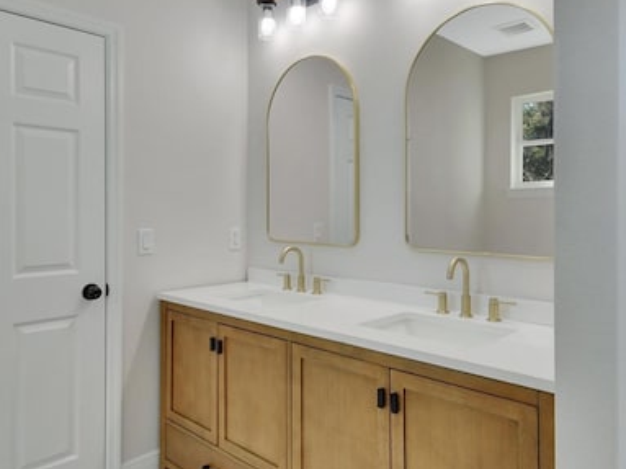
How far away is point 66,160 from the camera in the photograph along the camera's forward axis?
2.06 m

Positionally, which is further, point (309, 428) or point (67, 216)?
point (67, 216)

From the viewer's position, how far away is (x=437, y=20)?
1.87 metres

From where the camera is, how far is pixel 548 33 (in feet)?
5.16

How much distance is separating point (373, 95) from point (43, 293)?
155 cm

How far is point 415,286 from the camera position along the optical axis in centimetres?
197

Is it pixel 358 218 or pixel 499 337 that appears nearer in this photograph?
pixel 499 337

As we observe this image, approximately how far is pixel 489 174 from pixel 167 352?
5.21 feet

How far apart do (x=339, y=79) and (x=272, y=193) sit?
0.68m

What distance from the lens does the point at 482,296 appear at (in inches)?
69.2

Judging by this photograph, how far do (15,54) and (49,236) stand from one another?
0.69 metres

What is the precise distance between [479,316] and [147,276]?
147cm

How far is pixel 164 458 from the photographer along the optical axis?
2.34 meters

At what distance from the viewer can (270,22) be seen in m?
2.45

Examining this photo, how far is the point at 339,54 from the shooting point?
2.24m

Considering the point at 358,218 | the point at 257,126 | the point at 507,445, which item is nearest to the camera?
the point at 507,445

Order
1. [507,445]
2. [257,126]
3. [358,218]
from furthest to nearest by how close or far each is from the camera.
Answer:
[257,126] > [358,218] > [507,445]

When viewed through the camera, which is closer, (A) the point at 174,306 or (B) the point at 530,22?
(B) the point at 530,22

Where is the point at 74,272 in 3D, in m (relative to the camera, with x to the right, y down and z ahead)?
(-0.97, 0.15, 2.11)

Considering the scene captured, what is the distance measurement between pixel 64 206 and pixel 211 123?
82cm

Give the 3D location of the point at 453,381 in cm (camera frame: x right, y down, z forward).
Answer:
(36, 37, 125)

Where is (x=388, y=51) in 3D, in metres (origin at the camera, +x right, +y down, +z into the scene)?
(0.32, -0.76, 2.04)

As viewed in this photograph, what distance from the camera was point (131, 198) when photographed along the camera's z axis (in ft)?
7.41
